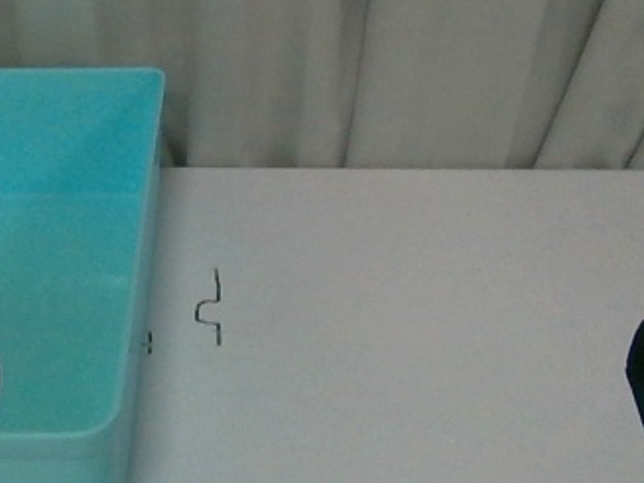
Tell me the distance between the camera and the surface at (377,275).
approximately 21.0 inches

Which sits closer to the camera, the surface at (274,284) or the surface at (520,466), in this frame?
the surface at (520,466)

Find the real distance, not the image one, between the surface at (255,355) and the surface at (377,275).
approximately 4.5 inches

Range to the surface at (607,26)?
approximately 21.6 inches

Of the surface at (544,192) and the surface at (255,355), is the latter farther from the camera? Answer yes or no.
no

Estimate the camera's range to the surface at (481,345).
approximately 19.2 inches

How far are the surface at (520,466) and the surface at (481,345) from each other?
approximately 3.3 inches

